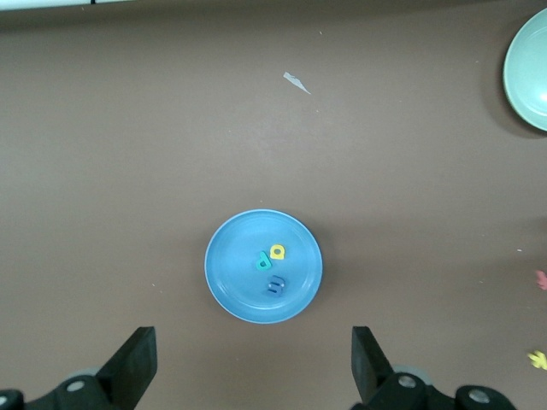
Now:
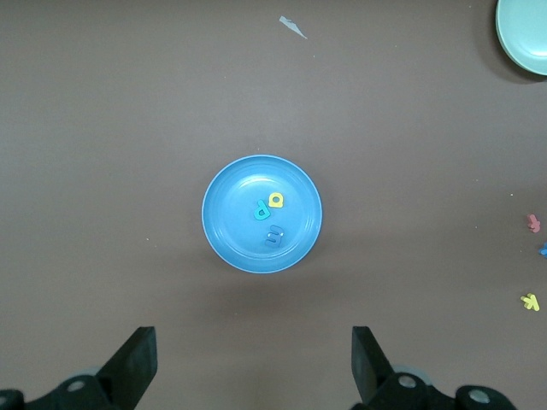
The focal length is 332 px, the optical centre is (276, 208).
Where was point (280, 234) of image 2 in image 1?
[281, 285]
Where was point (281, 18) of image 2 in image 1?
[285, 74]
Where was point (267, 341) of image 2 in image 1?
[268, 387]
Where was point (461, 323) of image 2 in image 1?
[464, 377]
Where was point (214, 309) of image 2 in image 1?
[216, 354]
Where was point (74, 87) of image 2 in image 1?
[87, 141]
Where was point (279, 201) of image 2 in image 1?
[280, 253]
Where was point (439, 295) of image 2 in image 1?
[442, 349]
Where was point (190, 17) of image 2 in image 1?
[196, 74]
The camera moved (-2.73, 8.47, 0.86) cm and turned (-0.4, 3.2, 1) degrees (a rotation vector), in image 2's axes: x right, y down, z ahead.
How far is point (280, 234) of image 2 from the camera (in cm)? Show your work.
In image 1: (281, 285)
Lens distortion: small
Without the rotation = (281, 285) rotated by (0.4, -3.2, -1) degrees = (264, 283)
Shift in y = 283 - 234 = 49 px
Pixels from centre = 283 - 208 = 75 px
Depth = (focal length · move down - pixels from centre · move ahead) / shift = (332 · 8.47 - 75 · 0.86) / 49 = (2812.04 - 64.5) / 49 = 2747.54 / 49 = 56.1 cm
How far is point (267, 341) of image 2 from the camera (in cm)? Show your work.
In image 1: (268, 387)
Lens distortion: small
Without the rotation = (268, 387) rotated by (0.4, -3.2, -1) degrees = (253, 385)
Shift in y = 385 - 341 = 44 px
Pixels from centre = 385 - 208 = 177 px
Depth = (focal length · move down - pixels from centre · move ahead) / shift = (332 · 8.47 - 177 · 0.86) / 44 = (2812.04 - 152.22) / 44 = 2659.82 / 44 = 60.5 cm
